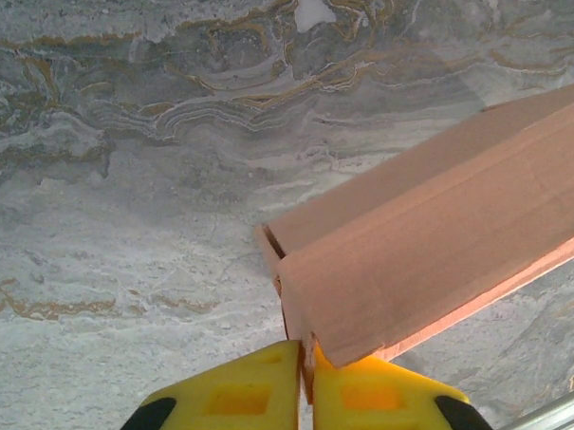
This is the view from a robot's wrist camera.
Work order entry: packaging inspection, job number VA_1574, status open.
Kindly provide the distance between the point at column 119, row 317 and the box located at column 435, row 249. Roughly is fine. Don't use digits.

Seven inches.

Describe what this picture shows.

A gripper's two fingers are at the end of a brown cardboard box on a grey, stone-patterned surface.

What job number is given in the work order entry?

VA_1574

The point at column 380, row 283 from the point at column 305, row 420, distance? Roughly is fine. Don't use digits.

Seven inches.

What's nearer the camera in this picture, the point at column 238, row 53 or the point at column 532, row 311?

The point at column 238, row 53.

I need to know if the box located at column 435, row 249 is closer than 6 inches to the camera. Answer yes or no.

Yes.

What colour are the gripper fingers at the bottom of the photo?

The gripper fingers are yellow.

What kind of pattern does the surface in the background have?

It has wavy, marble-like veins and swirls.

